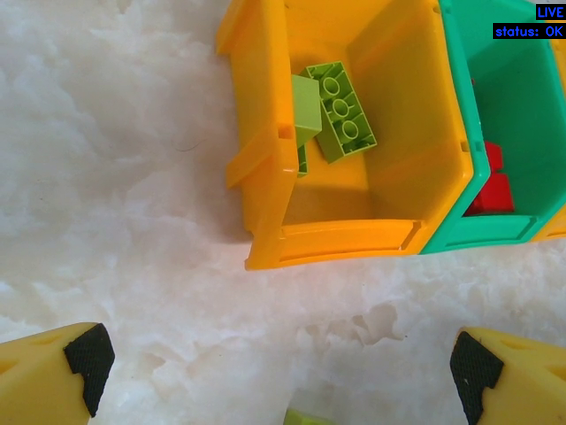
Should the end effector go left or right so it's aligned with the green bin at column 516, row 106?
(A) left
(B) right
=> B
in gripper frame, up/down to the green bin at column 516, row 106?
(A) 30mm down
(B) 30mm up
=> B
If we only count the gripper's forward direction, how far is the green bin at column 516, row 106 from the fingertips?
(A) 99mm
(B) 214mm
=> B
